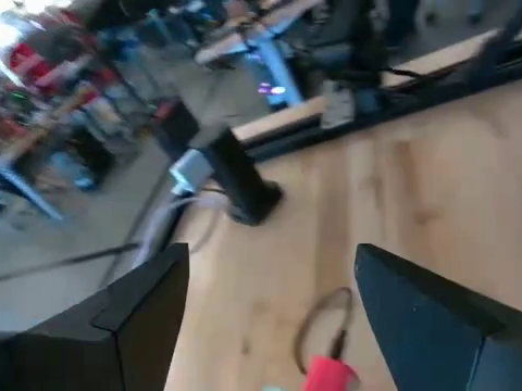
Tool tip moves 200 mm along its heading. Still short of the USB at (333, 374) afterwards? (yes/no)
no
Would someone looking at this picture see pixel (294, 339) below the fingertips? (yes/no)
yes
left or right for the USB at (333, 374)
right
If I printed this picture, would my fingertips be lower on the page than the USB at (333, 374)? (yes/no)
no
